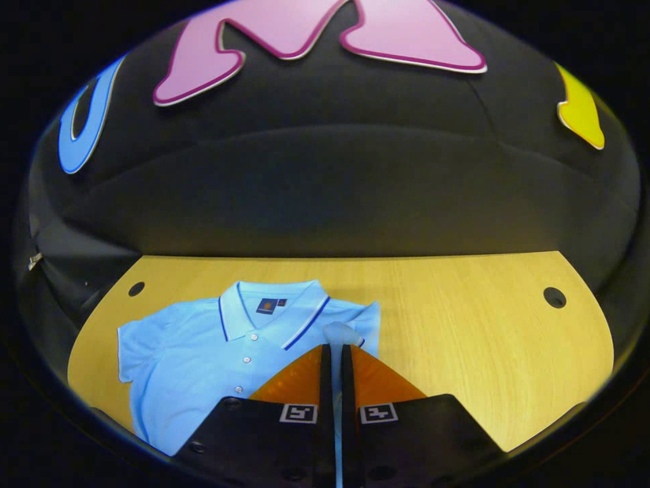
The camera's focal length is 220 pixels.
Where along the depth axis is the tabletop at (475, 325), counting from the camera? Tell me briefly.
Roughly 8.4 inches from the viewpoint.
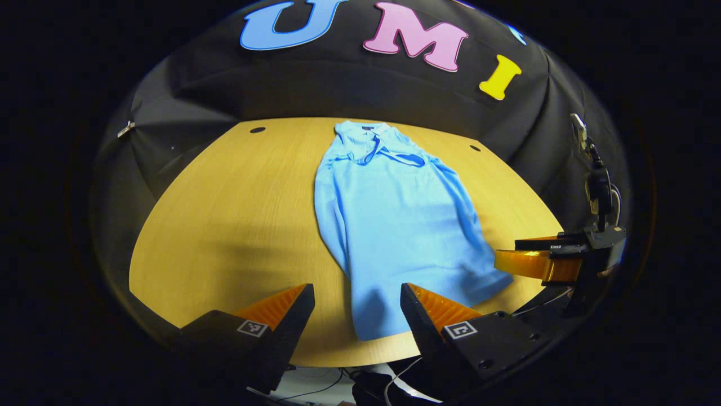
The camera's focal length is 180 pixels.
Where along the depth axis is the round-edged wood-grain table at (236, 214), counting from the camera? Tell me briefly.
Roughly 8.8 inches from the viewpoint.
